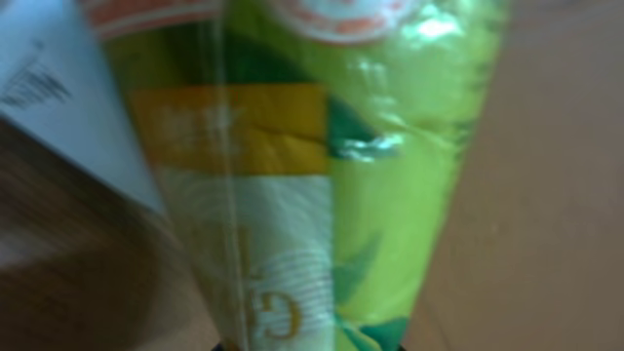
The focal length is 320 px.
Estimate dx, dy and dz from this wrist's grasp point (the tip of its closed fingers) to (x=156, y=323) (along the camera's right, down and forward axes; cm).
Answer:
(-7.0, 3.3, 4.9)

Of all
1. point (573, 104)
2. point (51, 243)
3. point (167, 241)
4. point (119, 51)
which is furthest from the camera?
point (573, 104)

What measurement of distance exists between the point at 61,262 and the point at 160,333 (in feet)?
0.178

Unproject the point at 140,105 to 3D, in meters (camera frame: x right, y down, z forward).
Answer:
(-0.052, -0.021, 0.097)

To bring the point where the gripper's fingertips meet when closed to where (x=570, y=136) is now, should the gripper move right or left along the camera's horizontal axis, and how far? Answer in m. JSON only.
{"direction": "right", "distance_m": 0.181}

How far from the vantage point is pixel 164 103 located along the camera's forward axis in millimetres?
97

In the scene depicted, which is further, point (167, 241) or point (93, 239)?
point (167, 241)

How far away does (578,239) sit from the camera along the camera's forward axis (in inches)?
10.76

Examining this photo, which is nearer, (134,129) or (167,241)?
(134,129)

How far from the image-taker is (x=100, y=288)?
12.8 centimetres

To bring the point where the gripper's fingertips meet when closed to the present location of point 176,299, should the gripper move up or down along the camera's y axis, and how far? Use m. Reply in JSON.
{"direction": "down", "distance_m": 0.026}

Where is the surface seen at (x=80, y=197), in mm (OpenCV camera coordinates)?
(-91, 9, 125)

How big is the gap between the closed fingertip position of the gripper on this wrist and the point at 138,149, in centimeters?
6.8

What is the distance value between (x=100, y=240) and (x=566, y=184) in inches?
12.14

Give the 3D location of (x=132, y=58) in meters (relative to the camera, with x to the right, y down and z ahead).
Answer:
(-0.053, -0.035, 0.095)

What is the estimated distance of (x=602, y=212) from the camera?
0.249 meters

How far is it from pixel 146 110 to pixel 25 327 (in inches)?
3.45

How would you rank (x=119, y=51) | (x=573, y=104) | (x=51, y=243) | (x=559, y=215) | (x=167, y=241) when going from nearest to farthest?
(x=119, y=51) → (x=51, y=243) → (x=167, y=241) → (x=573, y=104) → (x=559, y=215)

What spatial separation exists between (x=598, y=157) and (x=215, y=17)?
0.264 m

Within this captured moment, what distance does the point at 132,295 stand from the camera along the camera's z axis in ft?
0.448

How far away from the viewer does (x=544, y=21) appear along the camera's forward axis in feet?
0.578

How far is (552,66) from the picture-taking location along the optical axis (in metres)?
0.190

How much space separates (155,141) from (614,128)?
10.52 inches

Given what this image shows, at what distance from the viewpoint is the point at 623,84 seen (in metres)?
0.184

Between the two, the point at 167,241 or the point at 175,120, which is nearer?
the point at 175,120

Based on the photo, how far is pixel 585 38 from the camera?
175 mm

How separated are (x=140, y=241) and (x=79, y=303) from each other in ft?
0.103
